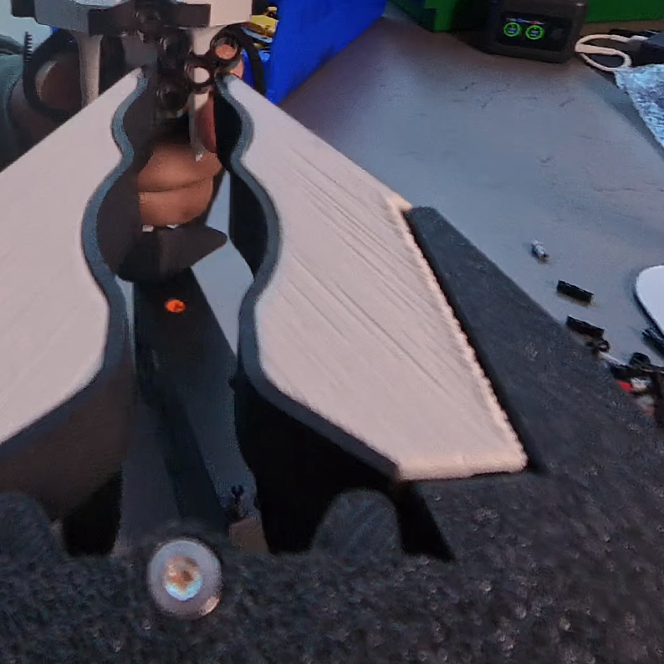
[request] Say the depth of the spot at column 620, row 263. Don't use digits.
[reply] Forty centimetres
[request] Work out how far the spot at column 308, row 140 is from the camera's viewpoint. Don't use digits.
[reply] Eleven centimetres
[request] Tell me if the spot at column 467, row 343 is beyond 4 centimetres from the camera. Return a boolean.
[reply] True
[request] Checking: how far is the spot at column 253, row 318 from my camera right now? Don't use digits.
[reply] Eight centimetres
